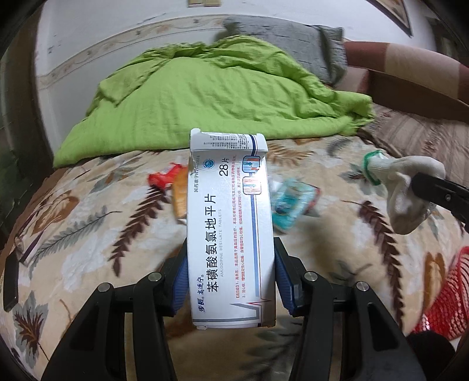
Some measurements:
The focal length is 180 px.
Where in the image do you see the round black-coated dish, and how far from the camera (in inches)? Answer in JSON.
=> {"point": null, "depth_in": null}
Please check if the tablet box's width goes beyond 1 inch. Answer in JSON.
=> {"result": true}
